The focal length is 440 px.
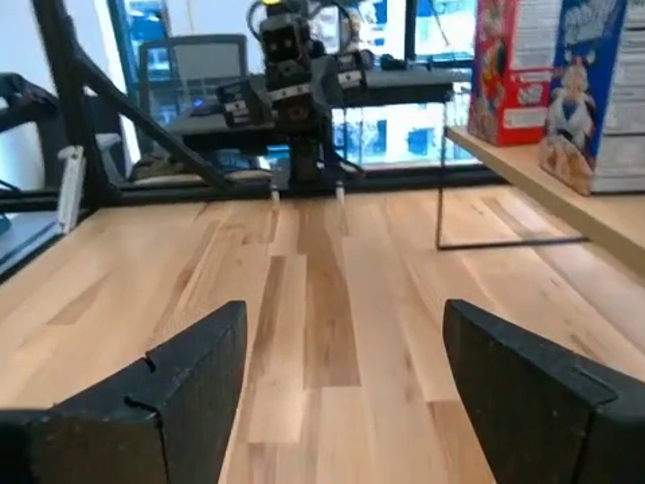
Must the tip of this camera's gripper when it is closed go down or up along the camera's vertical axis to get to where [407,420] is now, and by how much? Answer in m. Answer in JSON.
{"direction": "down", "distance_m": 0.102}

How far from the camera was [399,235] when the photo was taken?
573 millimetres

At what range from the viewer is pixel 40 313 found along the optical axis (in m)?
0.440

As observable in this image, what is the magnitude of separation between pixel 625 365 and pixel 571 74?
22.3cm

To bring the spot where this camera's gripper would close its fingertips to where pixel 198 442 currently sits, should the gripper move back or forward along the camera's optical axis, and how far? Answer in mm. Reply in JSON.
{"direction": "back", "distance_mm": 37}

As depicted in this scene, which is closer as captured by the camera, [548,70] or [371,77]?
[548,70]

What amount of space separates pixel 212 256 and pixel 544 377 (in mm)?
512

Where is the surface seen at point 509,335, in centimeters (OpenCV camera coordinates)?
(3.5, 1.8, 8.3)

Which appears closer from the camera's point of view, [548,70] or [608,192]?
[608,192]

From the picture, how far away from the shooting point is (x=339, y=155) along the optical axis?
29.98 inches

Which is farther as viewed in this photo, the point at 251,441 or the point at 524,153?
the point at 524,153

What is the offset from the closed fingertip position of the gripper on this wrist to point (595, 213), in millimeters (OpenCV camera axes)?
(135, -34, 120)

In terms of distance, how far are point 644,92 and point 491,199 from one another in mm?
469

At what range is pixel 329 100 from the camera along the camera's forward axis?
52.1 cm

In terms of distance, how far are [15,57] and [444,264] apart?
3.791m

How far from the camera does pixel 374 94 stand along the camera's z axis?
3.557 ft

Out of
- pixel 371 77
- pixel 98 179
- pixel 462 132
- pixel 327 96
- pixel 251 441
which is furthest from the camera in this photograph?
pixel 371 77

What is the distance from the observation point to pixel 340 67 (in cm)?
52.5

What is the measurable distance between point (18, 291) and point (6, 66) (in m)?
3.430

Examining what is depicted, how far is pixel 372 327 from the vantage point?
396 mm

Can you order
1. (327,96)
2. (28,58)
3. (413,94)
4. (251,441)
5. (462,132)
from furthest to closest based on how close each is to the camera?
(28,58), (413,94), (327,96), (462,132), (251,441)

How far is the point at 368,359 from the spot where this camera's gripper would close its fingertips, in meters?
0.260

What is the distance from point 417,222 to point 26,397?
484 mm

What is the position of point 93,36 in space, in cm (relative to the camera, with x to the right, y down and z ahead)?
(-173.7, -155.4, 322.1)

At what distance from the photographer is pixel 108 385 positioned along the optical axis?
0.210 feet

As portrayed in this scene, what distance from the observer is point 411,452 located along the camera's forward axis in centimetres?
27.3

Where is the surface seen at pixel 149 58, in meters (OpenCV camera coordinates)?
(-0.715, -0.759, 1.770)
